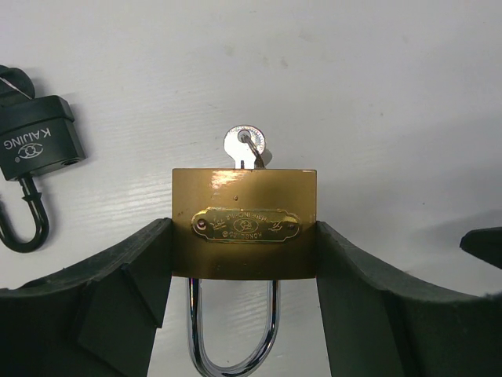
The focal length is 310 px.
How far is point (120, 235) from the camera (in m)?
0.24
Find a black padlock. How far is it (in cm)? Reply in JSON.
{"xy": [39, 139], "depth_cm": 21.5}
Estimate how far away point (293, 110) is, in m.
0.26
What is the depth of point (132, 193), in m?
0.24
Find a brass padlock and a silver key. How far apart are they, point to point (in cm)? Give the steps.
Brass padlock: pixel (245, 221), depth ≈ 13.5 cm
Silver key: pixel (238, 148), depth ≈ 14.6 cm
Offset in the image plane ≈ 3.4 cm
Depth offset = 14.6 - 13.5 = 1.1 cm
Straight-line distance = √(offset in the image plane² + depth offset²) = √(3.4² + 1.1²) = 3.6 cm
